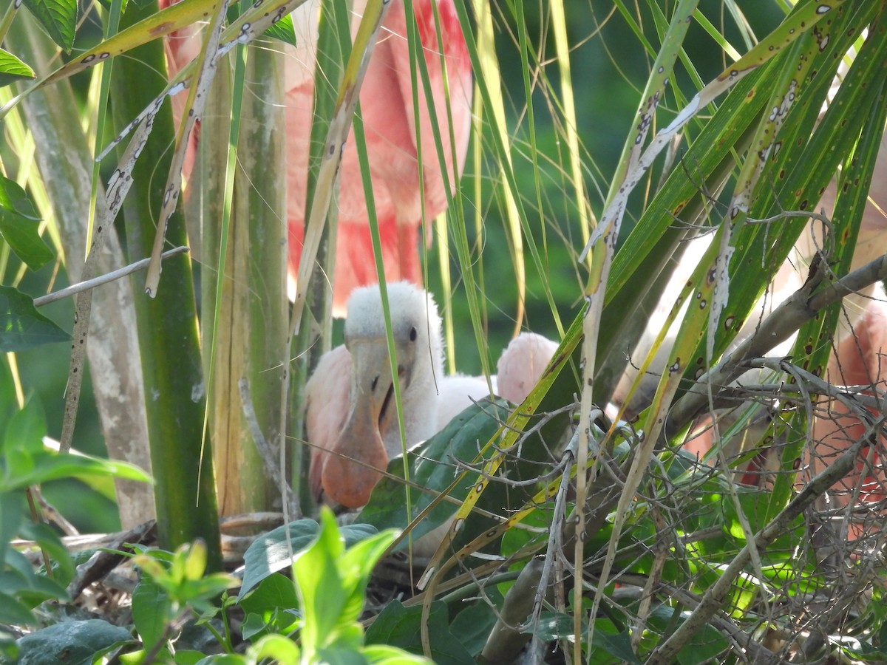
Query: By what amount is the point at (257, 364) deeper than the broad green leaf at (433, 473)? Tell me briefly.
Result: Just about 0.230 m.
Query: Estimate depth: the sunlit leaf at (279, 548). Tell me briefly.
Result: It's about 0.964 m away.
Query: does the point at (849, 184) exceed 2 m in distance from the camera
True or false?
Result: False
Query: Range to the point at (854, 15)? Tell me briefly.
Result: I'd say 0.894 m.
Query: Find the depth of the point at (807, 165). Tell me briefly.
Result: Roughly 0.922 m.
